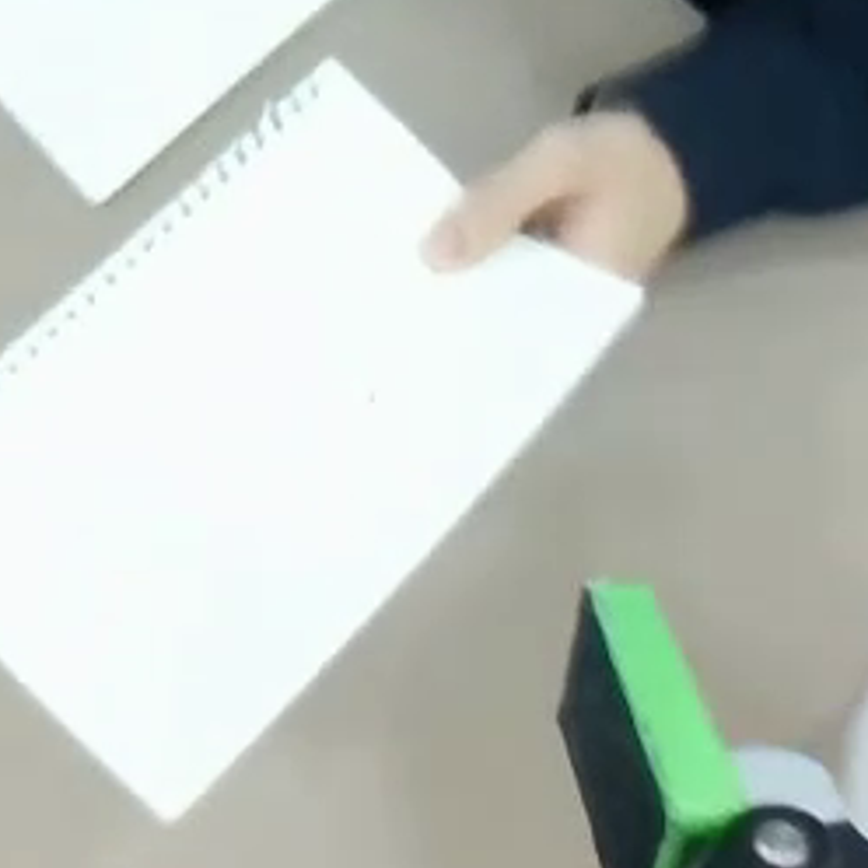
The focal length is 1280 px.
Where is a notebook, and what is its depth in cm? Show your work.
Location: (197, 474)
Edge pixels: (105, 262), (412, 569)
Size in the image = √((412 - 105)² + (569 - 262)²) = 434 px
True size ≈ 17.8 cm
Distance from the camera = focal length · true size / size in the image = 1280 · 17.8 / 434 = 52.5 cm
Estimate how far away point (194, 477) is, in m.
0.501
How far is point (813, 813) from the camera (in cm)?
10.3
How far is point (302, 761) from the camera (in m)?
0.473
